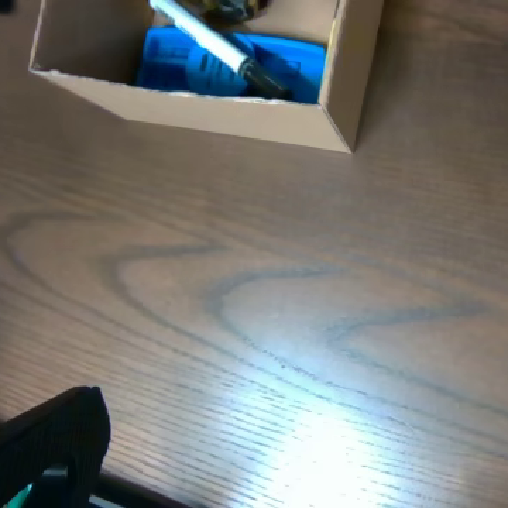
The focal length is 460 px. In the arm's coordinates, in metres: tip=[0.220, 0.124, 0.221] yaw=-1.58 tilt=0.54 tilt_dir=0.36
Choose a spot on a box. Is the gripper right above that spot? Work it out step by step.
Box: at (89, 34)
Going straight down, the gripper lands at: (391, 324)
Error right in the picture ≈ -0.201 m
Error up in the picture ≈ 0.201 m
Picture right, in the arm's axes = (cos(yaw), sin(yaw)) = (cos(-1.58), sin(-1.58)) = (-0.009, -1.000)
Picture up, in the arm's axes = (-sin(yaw), cos(yaw)) = (1.000, -0.009)
Move = error right × picture right + error up × picture up = -0.201 × (-0.009, -1.000) + 0.201 × (1.000, -0.009) = (0.203, 0.199) m
Target = tip + move = (0.220, 0.124) + (0.203, 0.199) = (0.423, 0.323) m
Distance to move = √(0.203² + 0.199²) = 0.284 m
Lined up (within 0.02 m)? 0.284 ≥ 0.02, so no
